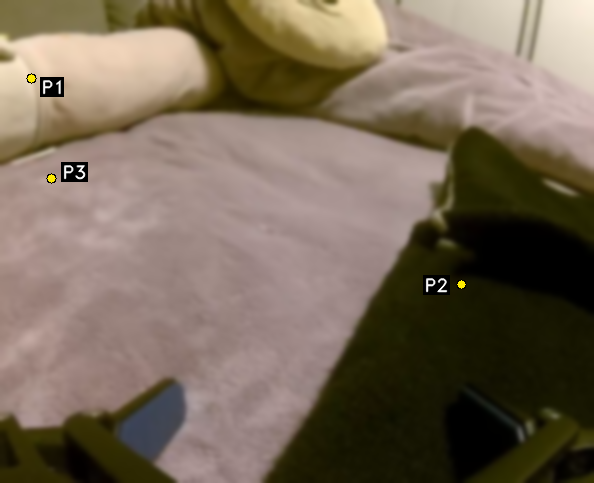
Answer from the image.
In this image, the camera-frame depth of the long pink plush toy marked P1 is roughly 13 inches.
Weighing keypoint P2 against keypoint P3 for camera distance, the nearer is keypoint P2.
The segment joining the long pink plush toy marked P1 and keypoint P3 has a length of 5 inches.
